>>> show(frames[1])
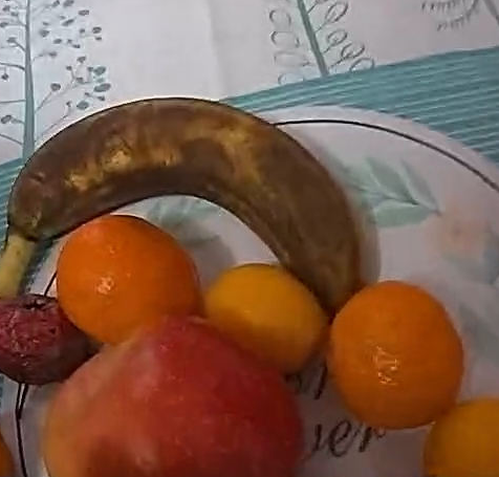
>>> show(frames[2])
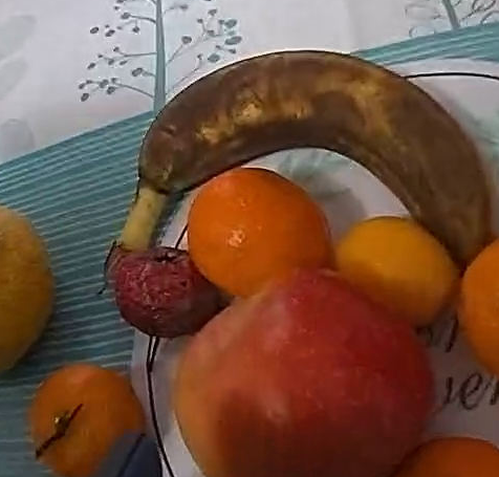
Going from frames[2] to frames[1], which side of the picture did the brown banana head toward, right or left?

Left.

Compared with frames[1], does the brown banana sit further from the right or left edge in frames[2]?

Left.

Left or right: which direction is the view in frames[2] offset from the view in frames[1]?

Left.

